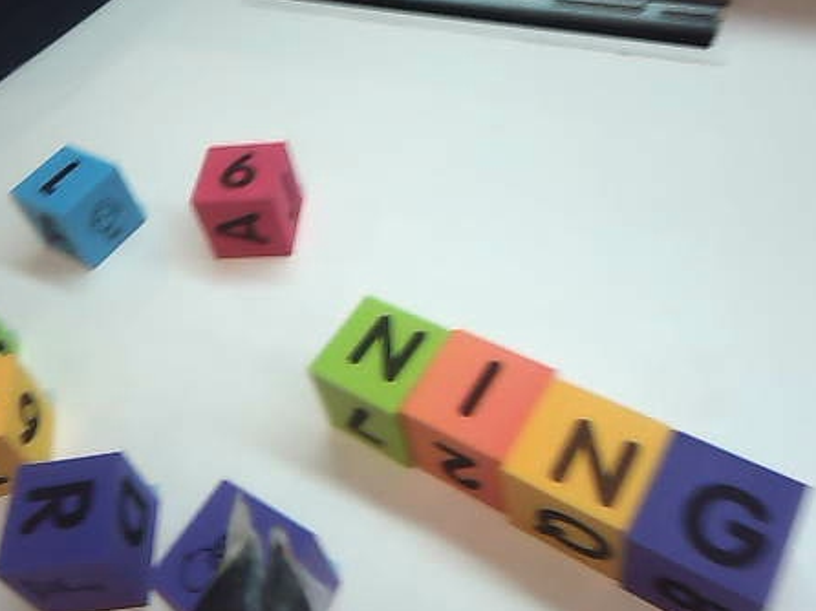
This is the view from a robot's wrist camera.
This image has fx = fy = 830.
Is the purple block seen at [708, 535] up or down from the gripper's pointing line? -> down
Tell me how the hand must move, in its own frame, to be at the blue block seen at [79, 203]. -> left 16.0 cm, down 16.9 cm, forward 38.4 cm
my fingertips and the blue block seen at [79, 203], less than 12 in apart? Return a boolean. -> false
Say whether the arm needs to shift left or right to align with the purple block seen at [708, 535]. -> right
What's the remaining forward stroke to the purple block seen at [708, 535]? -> about 14.4 cm
